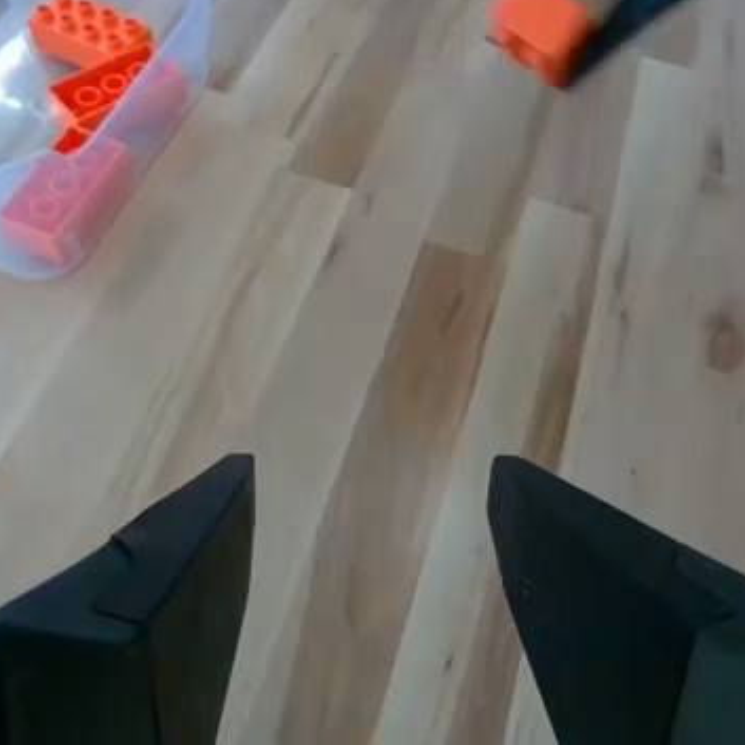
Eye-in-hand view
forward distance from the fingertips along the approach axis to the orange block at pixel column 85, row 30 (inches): 12.5
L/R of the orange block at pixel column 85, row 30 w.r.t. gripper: left
